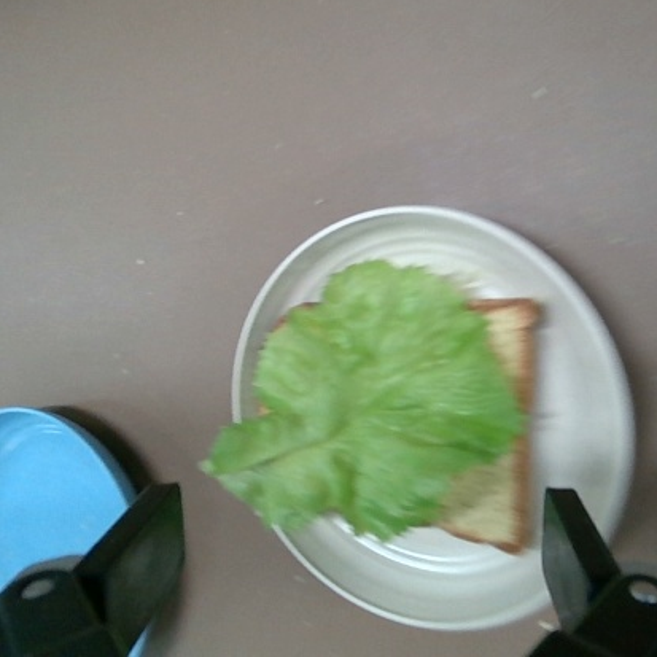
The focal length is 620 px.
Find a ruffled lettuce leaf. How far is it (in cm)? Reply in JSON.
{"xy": [382, 387], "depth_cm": 26.7}
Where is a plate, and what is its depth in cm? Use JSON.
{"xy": [428, 578], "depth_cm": 30.2}
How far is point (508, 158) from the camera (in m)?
0.29
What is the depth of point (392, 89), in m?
0.32
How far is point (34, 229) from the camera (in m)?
0.43
